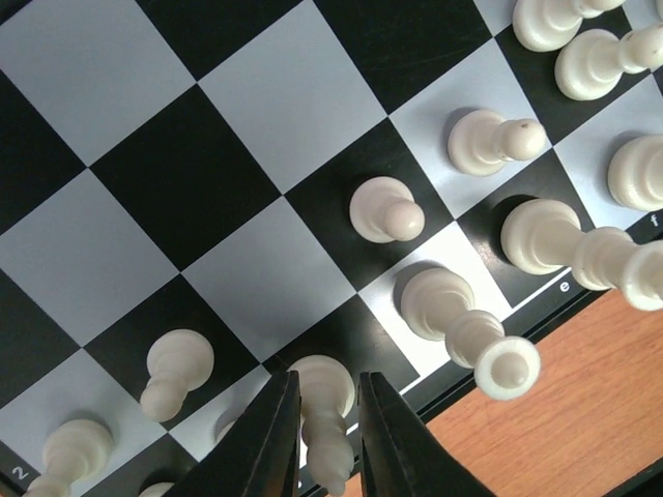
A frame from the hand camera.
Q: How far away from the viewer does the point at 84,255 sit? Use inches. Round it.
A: 4in
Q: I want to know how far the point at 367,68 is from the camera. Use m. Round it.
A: 0.09m
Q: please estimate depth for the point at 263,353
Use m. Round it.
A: 0.11m
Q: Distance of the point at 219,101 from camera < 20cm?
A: yes
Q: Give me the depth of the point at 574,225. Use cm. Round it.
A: 10cm
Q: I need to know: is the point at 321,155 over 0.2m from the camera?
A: no
